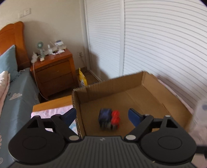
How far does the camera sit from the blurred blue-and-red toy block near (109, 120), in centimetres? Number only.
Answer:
21.4
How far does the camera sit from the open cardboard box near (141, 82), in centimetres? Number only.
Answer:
34.2
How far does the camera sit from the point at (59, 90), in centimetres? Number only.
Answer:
107.1
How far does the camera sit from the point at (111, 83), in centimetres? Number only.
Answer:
29.2
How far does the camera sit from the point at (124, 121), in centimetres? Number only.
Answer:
23.4
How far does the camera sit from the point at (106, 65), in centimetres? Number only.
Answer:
107.2
